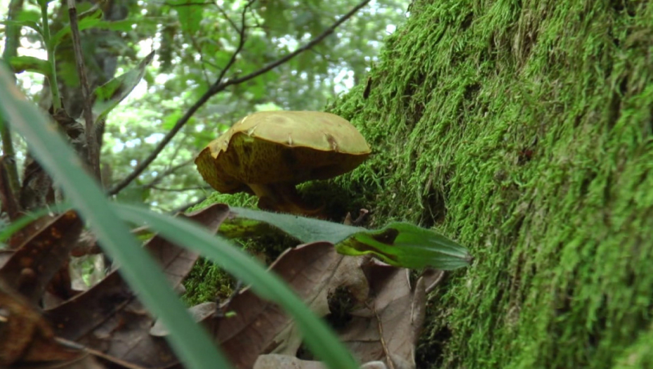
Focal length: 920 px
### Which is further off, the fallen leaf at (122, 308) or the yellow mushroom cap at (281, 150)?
Between the yellow mushroom cap at (281, 150) and the fallen leaf at (122, 308), the one that lies farther from the camera is the yellow mushroom cap.

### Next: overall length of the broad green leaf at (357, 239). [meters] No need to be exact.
Taking its longest dimension, the broad green leaf at (357, 239) measures about 0.09 m.

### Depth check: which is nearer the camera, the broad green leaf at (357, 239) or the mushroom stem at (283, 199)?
The broad green leaf at (357, 239) and the mushroom stem at (283, 199) differ in depth, and the closer of them is the broad green leaf.

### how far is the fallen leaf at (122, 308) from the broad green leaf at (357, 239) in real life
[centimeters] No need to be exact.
A straight line from the broad green leaf at (357, 239) to the fallen leaf at (122, 308) would be 9 cm long.

